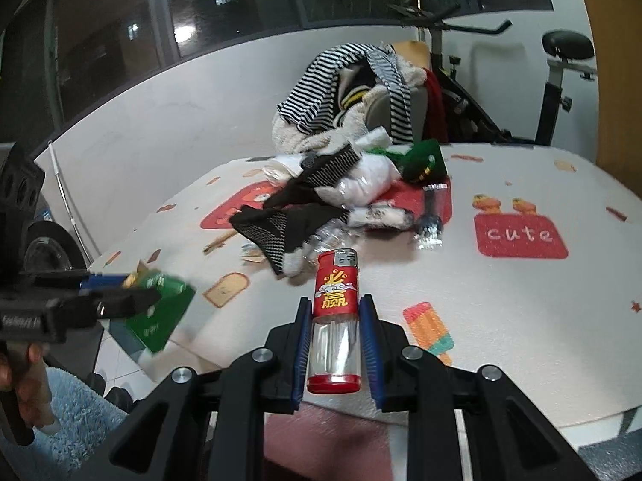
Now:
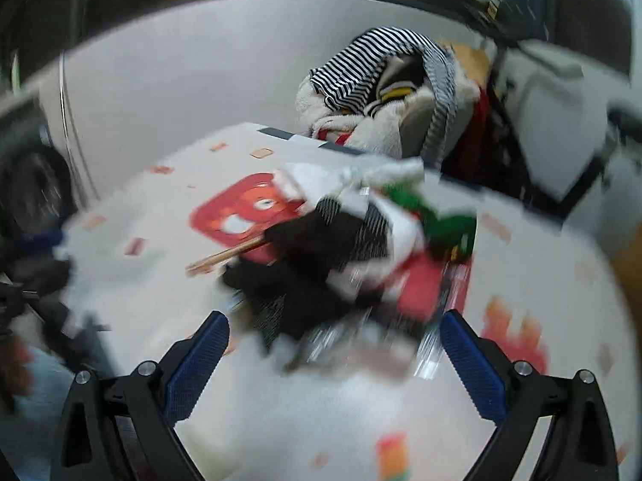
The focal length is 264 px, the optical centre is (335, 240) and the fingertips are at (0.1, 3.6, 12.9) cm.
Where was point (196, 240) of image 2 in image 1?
[208, 234]
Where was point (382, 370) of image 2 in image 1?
[389, 257]
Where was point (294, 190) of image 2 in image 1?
[282, 174]
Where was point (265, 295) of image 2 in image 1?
[268, 226]
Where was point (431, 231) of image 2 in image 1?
[401, 164]
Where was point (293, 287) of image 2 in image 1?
[289, 212]
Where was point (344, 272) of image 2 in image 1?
[327, 187]
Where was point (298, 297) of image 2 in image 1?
[295, 216]
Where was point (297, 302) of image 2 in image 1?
[294, 219]
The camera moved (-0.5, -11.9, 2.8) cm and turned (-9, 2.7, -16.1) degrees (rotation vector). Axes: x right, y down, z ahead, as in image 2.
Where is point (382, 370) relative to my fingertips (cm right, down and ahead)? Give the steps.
Same point in image 1: (389, 257)
Lens distortion: too large to triangulate
Depth: about 20.1 cm
Right of the camera: about 4.0 cm
Down from the camera: about 11.0 cm
From the fingertips = (right, down, depth) - fingertips = (4.0, 11.0, 20.1) - (0.1, 3.6, 12.9) = (3.9, 7.4, 7.2) cm
Between the fingers? no
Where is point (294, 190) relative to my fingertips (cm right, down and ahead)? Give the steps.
Same point in image 1: (282, 174)
Lens distortion: small
With the camera's turn undone = (282, 174) rotated by (9, -2.7, 16.1) degrees = (293, 112)
Disparity in y = 112 - 190 = -78 px
Pixels from centre = 112 - 240 = -128 px
Depth = (focal length * move down - pixels from centre * move ahead) / disparity = (264 * (-11.9) - (-128) * 2.8) / (-78) = (-3141.6 - (-358.4)) / (-78) = -2783.2 / (-78) = 35.7 cm
Right of the camera: about -5.7 cm
Down from the camera: about -6.9 cm
From the fingertips = (right, down, depth) - fingertips = (-5.7, -6.9, 35.7) - (0.1, 3.6, 12.9) = (-5.8, -10.5, 22.8) cm
Between the fingers? no
